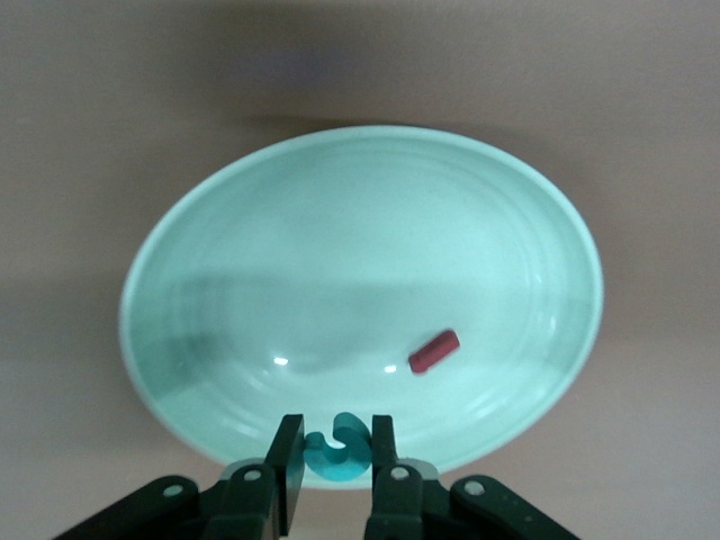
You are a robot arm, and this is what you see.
the spot at (497, 340) z distance from camera (mm): 214
the spot at (72, 189) z distance from camera (mm): 158
the spot at (147, 59) z distance from camera (mm): 137
